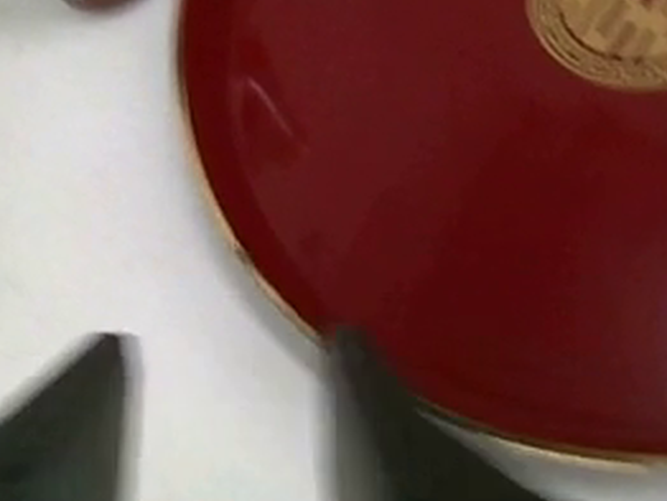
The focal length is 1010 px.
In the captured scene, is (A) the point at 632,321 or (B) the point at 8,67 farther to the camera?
(B) the point at 8,67

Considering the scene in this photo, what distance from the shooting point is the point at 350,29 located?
345mm

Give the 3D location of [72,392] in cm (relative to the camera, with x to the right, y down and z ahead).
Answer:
(-3.0, 1.6, 11.4)

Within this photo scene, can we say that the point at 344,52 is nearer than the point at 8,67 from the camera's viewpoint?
Yes

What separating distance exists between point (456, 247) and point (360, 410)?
20.0cm

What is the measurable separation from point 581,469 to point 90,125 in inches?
8.25

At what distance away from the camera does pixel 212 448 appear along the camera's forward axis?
1.031 ft

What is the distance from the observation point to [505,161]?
0.313m

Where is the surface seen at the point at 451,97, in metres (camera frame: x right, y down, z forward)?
(0.038, -0.049, 0.325)

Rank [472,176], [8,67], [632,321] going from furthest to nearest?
[8,67] → [472,176] → [632,321]

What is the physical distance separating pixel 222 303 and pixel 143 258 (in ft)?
0.116

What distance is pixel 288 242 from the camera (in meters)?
0.325

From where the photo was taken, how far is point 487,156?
315 millimetres

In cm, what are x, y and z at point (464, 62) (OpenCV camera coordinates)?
(4.2, -6.1, 32.8)

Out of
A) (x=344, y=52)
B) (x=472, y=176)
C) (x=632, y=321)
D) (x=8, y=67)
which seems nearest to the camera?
(x=632, y=321)

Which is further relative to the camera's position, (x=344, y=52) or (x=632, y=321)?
(x=344, y=52)

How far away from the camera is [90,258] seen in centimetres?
34.9

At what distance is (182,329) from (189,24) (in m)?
0.104

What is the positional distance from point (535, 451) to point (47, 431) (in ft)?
0.604

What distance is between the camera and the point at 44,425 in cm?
10.2

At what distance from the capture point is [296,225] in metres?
0.326

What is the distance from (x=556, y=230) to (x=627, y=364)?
4.4 cm

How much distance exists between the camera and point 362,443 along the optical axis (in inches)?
4.20
